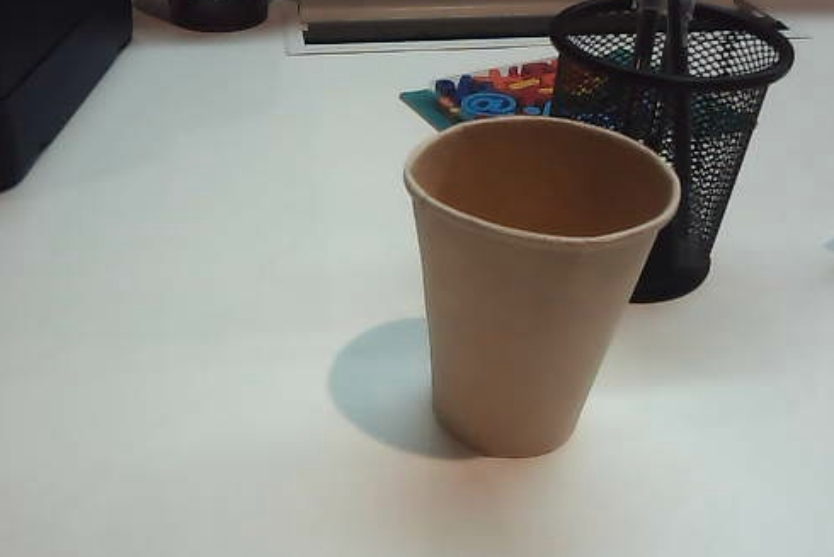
The true width of the beige paper cup is six centimetres.
From one end to the other, the beige paper cup is roughly eleven centimetres.
From the viewpoint of this photo, the beige paper cup is twenty-six centimetres away.
